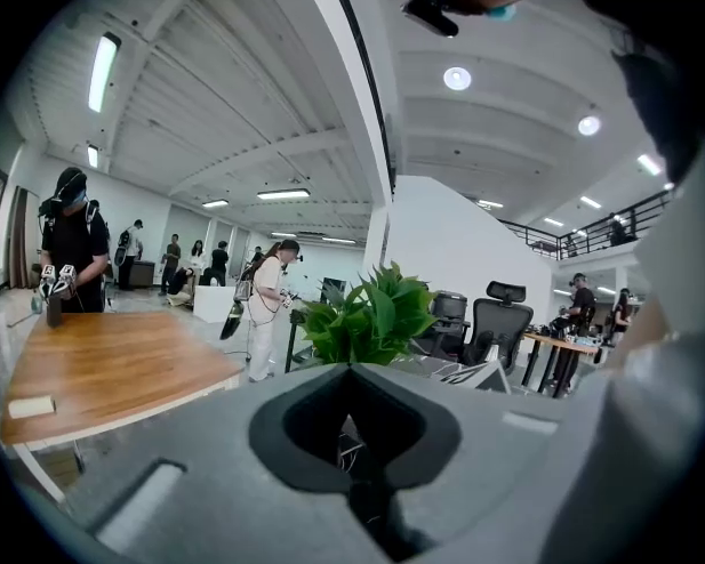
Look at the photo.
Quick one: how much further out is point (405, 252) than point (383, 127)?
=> around 1.22m
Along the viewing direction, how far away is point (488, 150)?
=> around 3.90m
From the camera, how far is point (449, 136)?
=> around 3.99m
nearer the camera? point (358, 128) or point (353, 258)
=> point (358, 128)
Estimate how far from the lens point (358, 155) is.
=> around 1.70m
